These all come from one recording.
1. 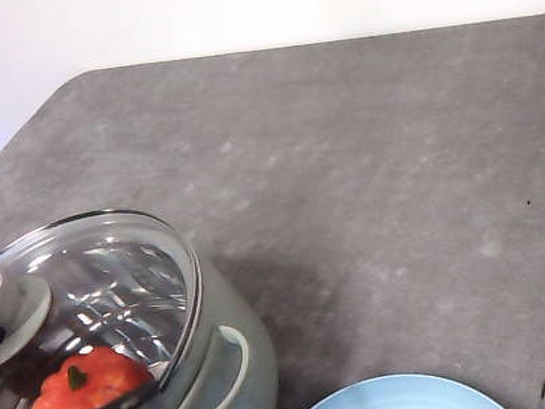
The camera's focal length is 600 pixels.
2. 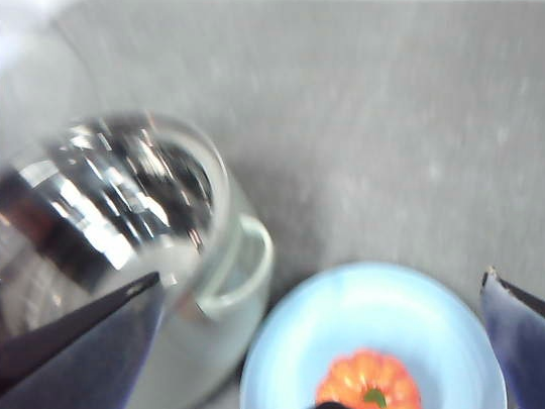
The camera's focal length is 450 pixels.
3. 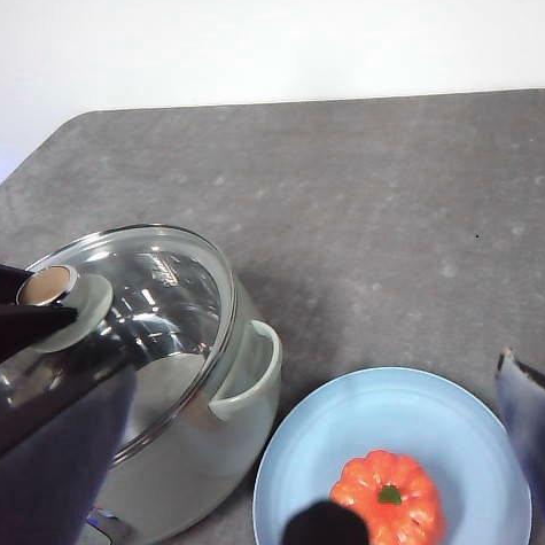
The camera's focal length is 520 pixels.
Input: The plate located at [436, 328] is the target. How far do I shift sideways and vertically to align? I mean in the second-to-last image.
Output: Approximately 94mm right and 167mm down.
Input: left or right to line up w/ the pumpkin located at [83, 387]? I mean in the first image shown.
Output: Left, as far as I can tell.
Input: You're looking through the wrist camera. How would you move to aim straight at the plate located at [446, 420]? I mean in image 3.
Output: Correction is 104mm right and 192mm down.
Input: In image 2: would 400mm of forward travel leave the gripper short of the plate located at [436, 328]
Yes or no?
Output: No
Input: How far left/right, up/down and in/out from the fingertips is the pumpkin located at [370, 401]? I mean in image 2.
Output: To get to the pumpkin located at [370, 401]: 32mm right, 164mm down and 119mm forward.
